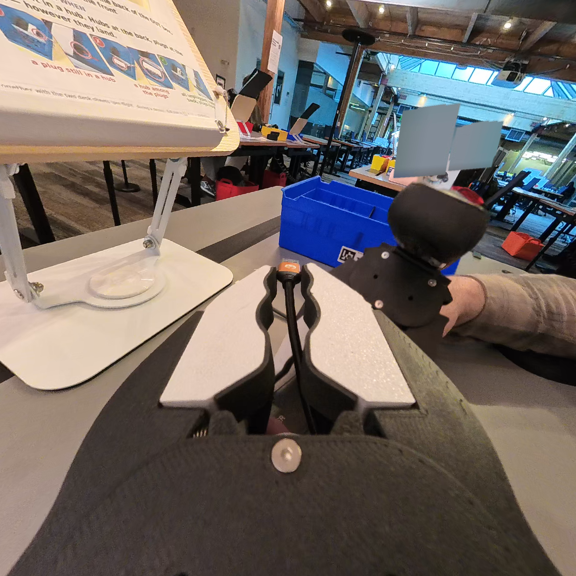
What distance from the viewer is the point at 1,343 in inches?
7.79

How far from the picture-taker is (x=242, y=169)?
143.63 inches

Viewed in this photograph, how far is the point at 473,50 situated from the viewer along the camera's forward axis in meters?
4.990

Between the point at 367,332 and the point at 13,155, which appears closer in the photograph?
the point at 367,332

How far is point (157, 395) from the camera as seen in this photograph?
2.52 inches

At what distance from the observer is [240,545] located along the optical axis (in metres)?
0.038

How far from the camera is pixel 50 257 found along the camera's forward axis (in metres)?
0.299

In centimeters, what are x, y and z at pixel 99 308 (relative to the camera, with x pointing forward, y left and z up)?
(24.7, 19.3, -2.1)

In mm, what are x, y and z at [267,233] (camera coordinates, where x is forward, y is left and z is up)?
(489, 41, 110)

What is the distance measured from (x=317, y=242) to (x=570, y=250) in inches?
198.86

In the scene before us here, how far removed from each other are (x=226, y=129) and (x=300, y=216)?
0.539 ft

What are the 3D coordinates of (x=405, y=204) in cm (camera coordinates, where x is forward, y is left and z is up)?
(12.3, -6.0, 4.2)

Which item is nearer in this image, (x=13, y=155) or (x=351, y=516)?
(x=351, y=516)

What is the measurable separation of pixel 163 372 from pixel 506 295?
12.41 inches

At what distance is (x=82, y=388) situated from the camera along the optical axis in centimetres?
18.7

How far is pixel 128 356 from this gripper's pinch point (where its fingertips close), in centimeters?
17.7

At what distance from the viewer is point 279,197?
0.710 metres

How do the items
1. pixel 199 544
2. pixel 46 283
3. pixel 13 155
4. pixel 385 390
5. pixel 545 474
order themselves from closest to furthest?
pixel 199 544 → pixel 385 390 → pixel 13 155 → pixel 545 474 → pixel 46 283

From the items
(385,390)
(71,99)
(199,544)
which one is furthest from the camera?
(71,99)

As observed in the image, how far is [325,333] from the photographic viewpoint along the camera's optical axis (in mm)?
83

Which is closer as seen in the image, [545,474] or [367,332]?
[367,332]

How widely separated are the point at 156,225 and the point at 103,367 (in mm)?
187

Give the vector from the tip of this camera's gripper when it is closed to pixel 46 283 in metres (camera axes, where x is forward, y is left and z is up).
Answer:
(0.114, 0.257, -0.006)

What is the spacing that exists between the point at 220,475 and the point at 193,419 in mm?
17

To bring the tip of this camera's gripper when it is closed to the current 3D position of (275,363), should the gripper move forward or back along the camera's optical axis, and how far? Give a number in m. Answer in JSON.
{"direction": "forward", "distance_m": 0.056}

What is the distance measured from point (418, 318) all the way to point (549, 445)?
0.209 m

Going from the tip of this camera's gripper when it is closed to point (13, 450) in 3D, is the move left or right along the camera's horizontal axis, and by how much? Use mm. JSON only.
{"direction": "left", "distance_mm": 171}
